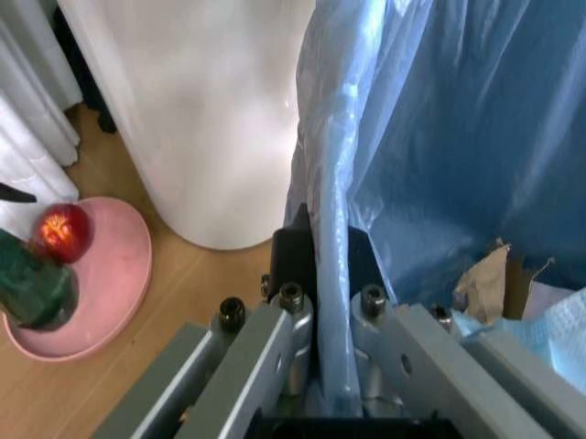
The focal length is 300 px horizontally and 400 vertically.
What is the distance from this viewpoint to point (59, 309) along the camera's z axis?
43.0 cm

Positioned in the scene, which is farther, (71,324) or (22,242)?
(71,324)

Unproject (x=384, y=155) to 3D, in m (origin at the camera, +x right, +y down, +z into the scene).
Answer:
(0.075, -0.039, 0.232)

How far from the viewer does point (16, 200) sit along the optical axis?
33.6 cm

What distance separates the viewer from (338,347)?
87 millimetres

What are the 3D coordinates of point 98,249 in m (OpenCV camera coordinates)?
(-0.324, 0.035, 0.496)

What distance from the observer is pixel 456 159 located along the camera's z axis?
0.719 feet

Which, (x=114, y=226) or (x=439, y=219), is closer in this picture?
(x=439, y=219)

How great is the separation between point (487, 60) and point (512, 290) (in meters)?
0.128

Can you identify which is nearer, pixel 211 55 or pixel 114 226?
pixel 211 55

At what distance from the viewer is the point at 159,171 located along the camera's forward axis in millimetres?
402

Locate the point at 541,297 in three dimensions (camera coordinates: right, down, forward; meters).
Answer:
(0.176, 0.040, 0.203)

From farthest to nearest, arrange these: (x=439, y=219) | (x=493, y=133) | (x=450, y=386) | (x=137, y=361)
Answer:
(x=137, y=361) → (x=439, y=219) → (x=493, y=133) → (x=450, y=386)

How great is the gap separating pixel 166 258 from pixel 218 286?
100mm

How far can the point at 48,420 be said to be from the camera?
40.0 cm

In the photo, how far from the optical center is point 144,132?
35.2 centimetres

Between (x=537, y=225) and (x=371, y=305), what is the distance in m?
0.194

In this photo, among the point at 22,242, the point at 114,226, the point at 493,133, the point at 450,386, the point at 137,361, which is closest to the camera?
the point at 450,386

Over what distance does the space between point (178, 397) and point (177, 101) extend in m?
0.279

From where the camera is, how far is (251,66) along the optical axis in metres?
0.283

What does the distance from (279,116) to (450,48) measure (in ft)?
0.644

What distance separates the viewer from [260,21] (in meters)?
0.256

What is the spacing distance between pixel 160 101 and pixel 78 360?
330mm
